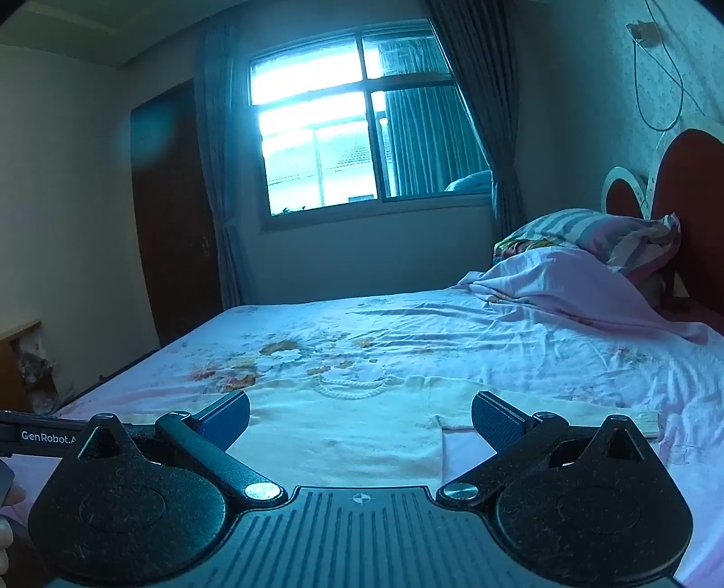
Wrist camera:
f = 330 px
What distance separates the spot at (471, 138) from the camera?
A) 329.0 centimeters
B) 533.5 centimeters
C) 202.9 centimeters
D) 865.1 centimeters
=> C) 202.9 centimeters
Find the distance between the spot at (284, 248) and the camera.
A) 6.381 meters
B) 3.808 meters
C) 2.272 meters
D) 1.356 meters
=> C) 2.272 meters
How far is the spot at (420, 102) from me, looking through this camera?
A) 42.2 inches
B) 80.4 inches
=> B) 80.4 inches
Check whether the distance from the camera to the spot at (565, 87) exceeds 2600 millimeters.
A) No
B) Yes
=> A) No
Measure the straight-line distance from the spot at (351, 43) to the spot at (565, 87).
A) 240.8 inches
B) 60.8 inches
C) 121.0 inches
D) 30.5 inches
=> B) 60.8 inches
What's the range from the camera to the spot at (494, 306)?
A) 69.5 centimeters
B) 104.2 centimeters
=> B) 104.2 centimeters
